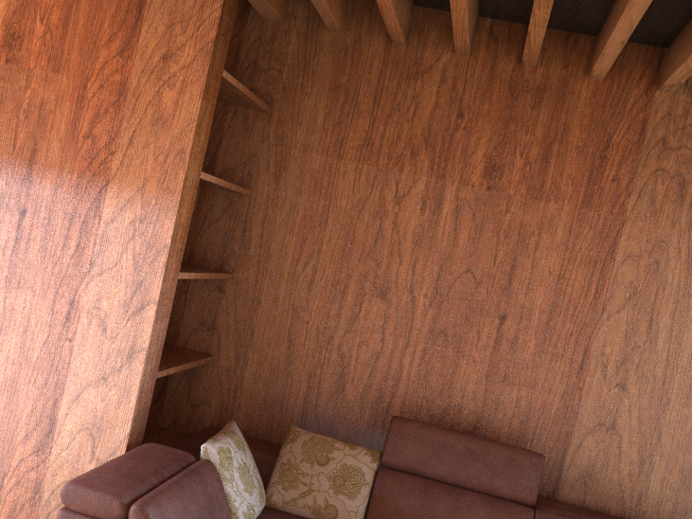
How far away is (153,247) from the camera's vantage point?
293 centimetres

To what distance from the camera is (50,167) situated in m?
3.00

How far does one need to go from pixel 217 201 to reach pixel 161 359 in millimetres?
804

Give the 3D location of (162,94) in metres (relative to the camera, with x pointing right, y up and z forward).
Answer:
(-0.64, 0.58, 2.94)

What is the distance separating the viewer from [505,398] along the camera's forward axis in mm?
3556

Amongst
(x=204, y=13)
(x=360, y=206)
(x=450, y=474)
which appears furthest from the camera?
(x=360, y=206)

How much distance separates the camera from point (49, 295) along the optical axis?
9.81 ft

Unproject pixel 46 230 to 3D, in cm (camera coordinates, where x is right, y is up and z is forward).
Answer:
(-108, 10, 299)

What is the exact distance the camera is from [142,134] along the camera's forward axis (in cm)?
295

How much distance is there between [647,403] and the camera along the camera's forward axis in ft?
11.4

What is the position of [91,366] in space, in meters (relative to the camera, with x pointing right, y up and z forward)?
(-0.91, -0.38, 2.96)

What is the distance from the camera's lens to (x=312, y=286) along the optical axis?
146 inches

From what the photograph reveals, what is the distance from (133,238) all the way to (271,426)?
1.20m

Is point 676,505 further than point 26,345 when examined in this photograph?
Yes

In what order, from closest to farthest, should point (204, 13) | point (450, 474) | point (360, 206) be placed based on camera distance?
point (204, 13) < point (450, 474) < point (360, 206)

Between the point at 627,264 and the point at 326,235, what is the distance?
1.27m

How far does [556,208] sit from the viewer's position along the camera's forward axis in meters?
3.54

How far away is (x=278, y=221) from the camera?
12.2 feet

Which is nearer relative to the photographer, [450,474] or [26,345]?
[26,345]

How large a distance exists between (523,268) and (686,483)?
1090 millimetres

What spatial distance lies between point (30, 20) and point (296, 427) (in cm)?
187

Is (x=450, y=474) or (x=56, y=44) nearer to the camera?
(x=56, y=44)

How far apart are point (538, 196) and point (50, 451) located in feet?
7.14
